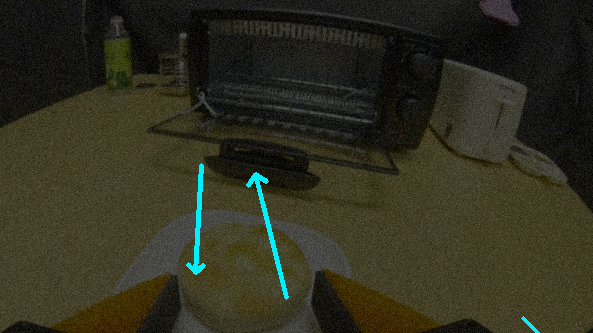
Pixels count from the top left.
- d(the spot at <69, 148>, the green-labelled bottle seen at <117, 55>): 29cm
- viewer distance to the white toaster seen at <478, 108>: 39cm
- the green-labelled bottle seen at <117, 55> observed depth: 46cm
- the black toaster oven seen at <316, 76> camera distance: 55cm
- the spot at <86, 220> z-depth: 20cm
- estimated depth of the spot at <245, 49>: 52cm
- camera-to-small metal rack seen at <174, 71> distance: 51cm
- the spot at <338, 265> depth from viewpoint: 19cm
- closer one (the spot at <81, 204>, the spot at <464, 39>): the spot at <81, 204>
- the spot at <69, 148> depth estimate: 30cm
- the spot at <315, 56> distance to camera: 54cm
